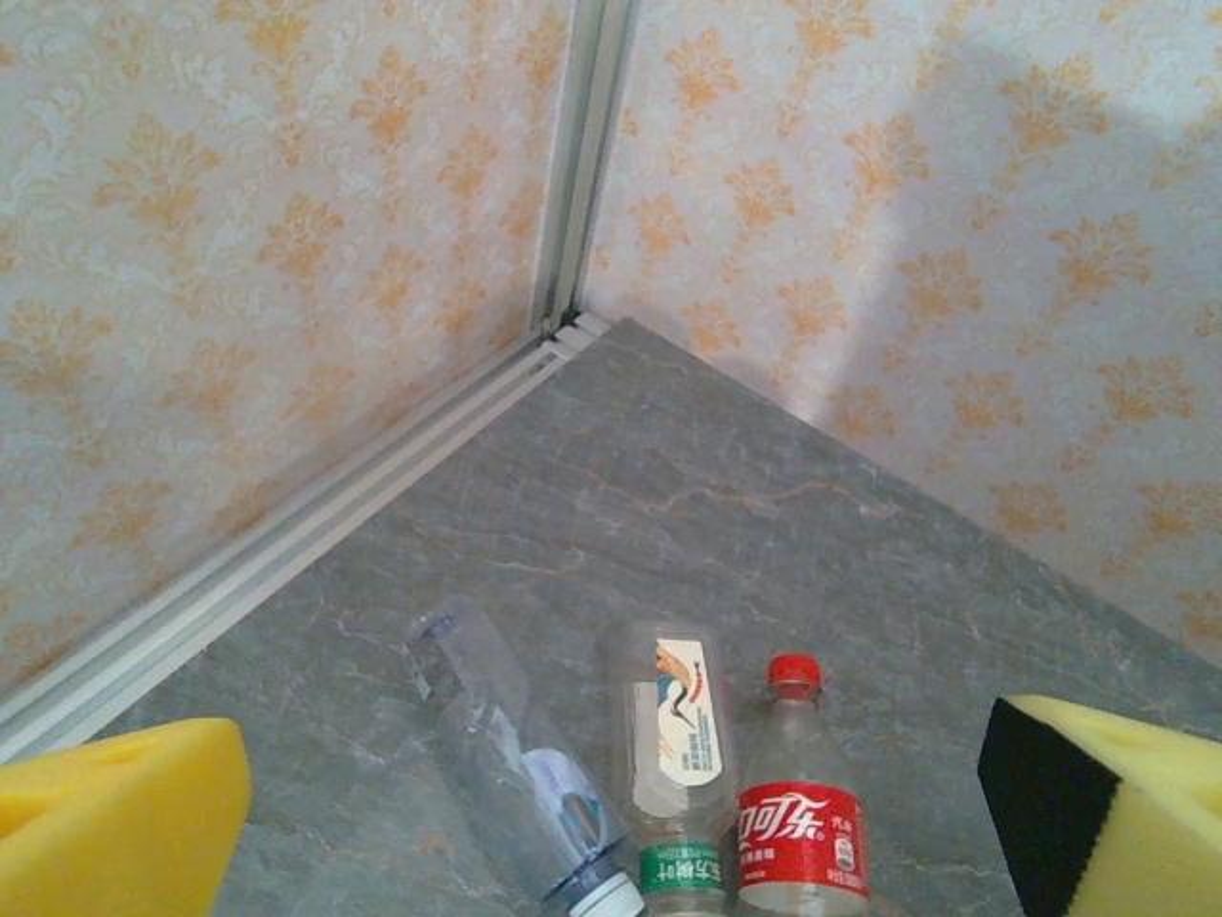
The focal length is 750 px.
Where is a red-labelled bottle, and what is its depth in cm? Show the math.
Position in the image: (799, 810)
Edge pixels: (743, 785), (852, 785)
Size in the image = 852 - 743 = 109 px
True size ≈ 5.4 cm
Depth = focal length * true size / size in the image = 750 * 5.4 / 109 = 37.2 cm
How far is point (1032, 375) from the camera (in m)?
0.510
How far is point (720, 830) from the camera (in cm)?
36.7
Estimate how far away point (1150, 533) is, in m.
0.521
